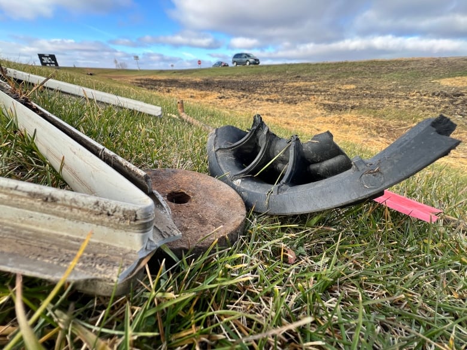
1. Estimate the distance from the camera to the white metal trim piece near column 87, row 92. Report lengths in cm. Roughly is fine.
91 cm
2. Estimate the distance from the camera to the surface at column 279, row 195. Report lengths in cm. Roughly is fine.
47 cm
3. Estimate the distance from the camera to the black plastic debris near column 317, row 166. Report lengths in cm. Roughly is fine.
50 cm
4. Estimate the distance from the camera to the surface at column 223, row 137. Report lengths in cm. Roughly is fine.
59 cm
5. Estimate the distance from the camera to the surface at column 102, row 265. Report lengths in cm. Roughly is fine.
31 cm
6. Estimate the distance from the camera to the surface at column 211, row 299. Report lengths in cm. Roughly is fine.
36 cm
